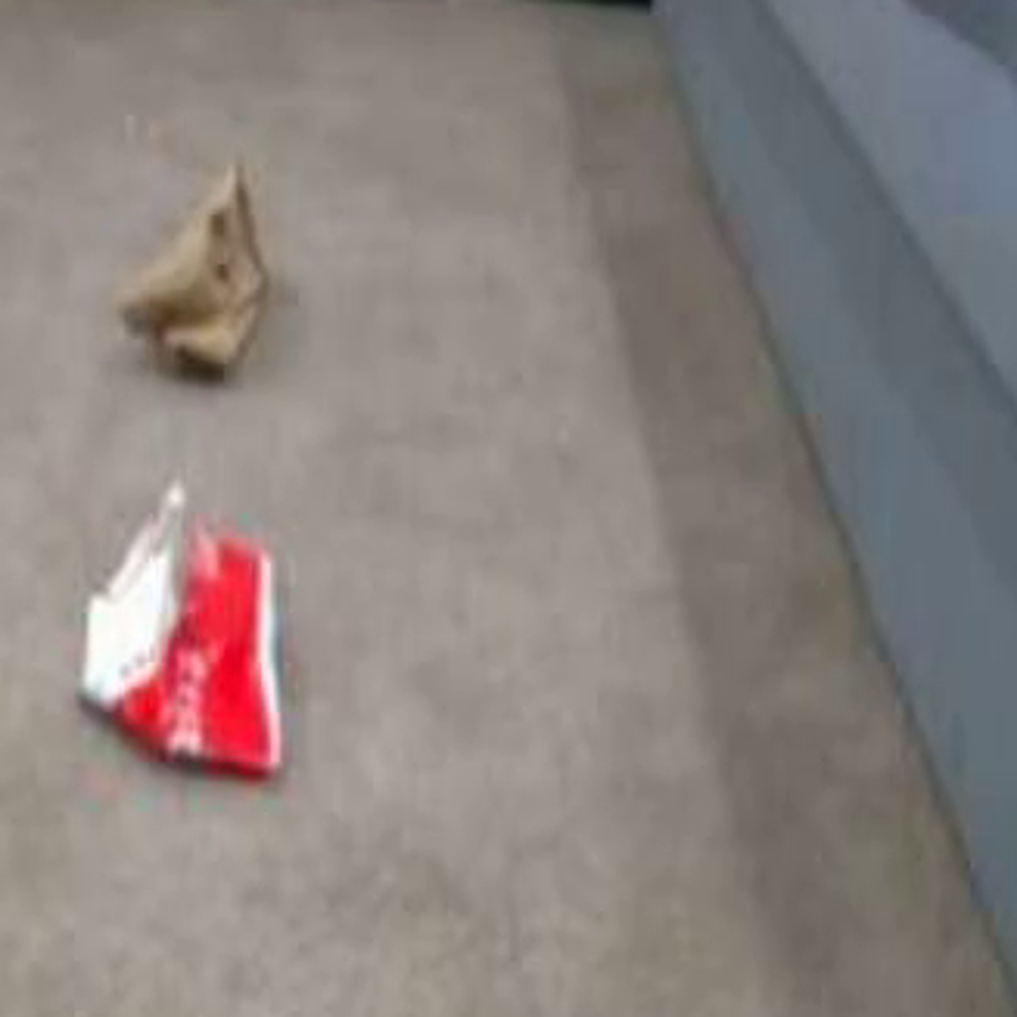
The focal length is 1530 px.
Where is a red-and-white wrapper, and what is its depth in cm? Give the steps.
Pixel: (185, 626)
Edges: (85, 631), (275, 631)
Apparent size = 275 - 85 = 190 px
Actual size ≈ 10.1 cm
Distance = focal length × actual size / apparent size = 1530 × 10.1 / 190 = 81.3 cm
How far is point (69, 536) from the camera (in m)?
0.913
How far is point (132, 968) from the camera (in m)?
0.660
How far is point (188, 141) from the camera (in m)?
1.428
